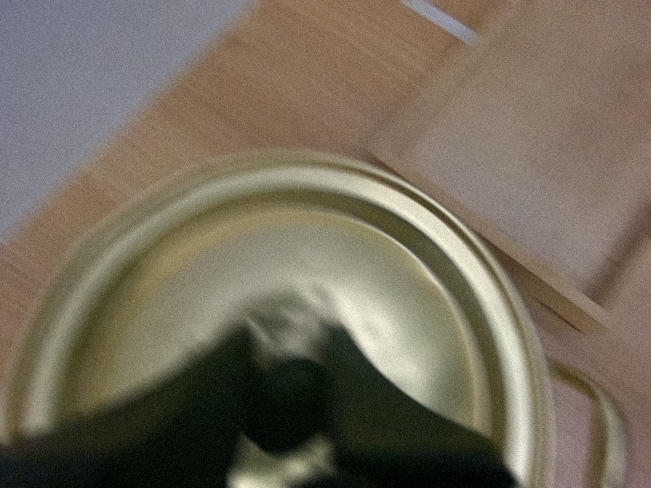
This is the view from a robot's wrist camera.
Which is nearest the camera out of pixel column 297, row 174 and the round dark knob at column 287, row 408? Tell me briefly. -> Closer: the round dark knob at column 287, row 408
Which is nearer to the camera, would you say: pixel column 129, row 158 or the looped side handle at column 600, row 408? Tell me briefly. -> Should be the looped side handle at column 600, row 408.
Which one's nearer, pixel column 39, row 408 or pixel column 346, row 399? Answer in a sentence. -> Pretty sure it's pixel column 346, row 399.
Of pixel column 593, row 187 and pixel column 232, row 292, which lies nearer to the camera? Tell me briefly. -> pixel column 232, row 292
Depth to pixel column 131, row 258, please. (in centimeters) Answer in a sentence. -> I'd say 13.3 centimeters.
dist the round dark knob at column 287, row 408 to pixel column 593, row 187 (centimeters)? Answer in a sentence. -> My estimate is 23.4 centimeters.
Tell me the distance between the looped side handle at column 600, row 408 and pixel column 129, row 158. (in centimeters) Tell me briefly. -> Around 28.0 centimeters, point to point.
